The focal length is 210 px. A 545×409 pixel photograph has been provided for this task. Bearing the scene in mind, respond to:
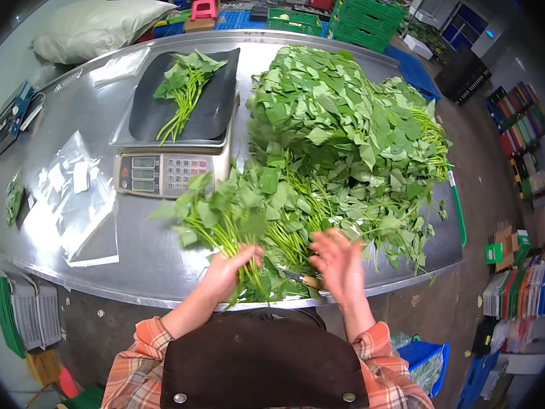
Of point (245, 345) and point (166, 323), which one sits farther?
point (166, 323)

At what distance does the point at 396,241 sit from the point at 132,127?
790 millimetres

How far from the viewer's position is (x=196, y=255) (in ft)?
1.563

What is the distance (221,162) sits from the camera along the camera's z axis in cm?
48.0

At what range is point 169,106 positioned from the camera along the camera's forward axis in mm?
459

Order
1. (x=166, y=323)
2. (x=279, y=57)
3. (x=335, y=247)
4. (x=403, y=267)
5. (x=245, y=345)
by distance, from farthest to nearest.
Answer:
(x=403, y=267)
(x=279, y=57)
(x=335, y=247)
(x=166, y=323)
(x=245, y=345)

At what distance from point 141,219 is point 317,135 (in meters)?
0.469

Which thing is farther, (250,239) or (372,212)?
(372,212)

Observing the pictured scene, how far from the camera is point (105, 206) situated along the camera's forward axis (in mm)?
464

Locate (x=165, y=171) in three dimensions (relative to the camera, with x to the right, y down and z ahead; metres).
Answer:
(-0.263, -0.082, 0.467)

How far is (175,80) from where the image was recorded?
1.435 feet

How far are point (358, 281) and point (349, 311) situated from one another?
0.059 meters

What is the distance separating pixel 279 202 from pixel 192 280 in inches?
11.13

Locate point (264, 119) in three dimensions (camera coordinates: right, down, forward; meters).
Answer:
(-0.016, -0.177, 0.413)

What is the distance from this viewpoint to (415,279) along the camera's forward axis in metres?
0.483

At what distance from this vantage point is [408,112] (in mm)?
450

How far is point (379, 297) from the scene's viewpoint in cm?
126.8

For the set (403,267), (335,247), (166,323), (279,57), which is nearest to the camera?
(166,323)

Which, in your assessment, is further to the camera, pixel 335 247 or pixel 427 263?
pixel 427 263

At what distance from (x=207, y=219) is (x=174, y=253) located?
7.58 inches

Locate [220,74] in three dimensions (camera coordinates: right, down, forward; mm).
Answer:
(-143, -365, 497)

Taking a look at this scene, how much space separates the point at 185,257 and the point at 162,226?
9.8 centimetres

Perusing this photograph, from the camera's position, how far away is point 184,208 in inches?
16.03
